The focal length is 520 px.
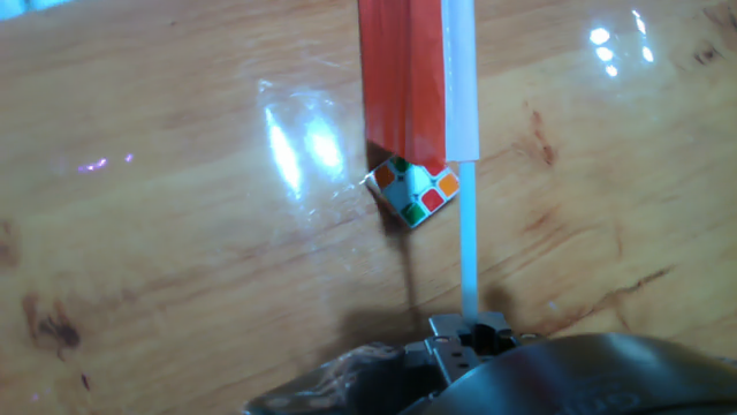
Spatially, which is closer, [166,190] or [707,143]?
[166,190]

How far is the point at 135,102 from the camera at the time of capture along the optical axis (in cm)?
43.9

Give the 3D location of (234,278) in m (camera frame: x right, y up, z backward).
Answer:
(-0.121, -0.057, -0.445)

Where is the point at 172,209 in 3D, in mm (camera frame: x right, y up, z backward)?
(-172, 1, -440)

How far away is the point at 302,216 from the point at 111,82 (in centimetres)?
19.3

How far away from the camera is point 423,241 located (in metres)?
0.461

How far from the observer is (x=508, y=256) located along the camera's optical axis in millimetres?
469

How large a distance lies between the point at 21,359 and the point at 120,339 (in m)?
0.080

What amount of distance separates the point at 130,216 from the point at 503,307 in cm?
33.1

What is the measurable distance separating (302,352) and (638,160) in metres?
0.350

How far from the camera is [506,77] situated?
0.471m

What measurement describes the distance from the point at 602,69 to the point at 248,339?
39.8cm

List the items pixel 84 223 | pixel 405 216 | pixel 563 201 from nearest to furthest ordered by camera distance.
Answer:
pixel 405 216 → pixel 84 223 → pixel 563 201

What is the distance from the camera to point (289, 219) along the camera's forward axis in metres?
0.450

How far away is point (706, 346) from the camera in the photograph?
48.6 centimetres

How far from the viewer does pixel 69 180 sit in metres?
0.432

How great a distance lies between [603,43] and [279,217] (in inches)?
13.16

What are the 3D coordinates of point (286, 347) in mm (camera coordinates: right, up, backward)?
(-77, -117, -448)

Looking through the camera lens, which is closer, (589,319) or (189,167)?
(189,167)

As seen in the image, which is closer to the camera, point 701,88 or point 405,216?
point 405,216

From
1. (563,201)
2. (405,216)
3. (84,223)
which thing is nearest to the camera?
(405,216)

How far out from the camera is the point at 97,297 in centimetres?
43.3

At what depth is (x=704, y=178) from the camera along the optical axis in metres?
0.488
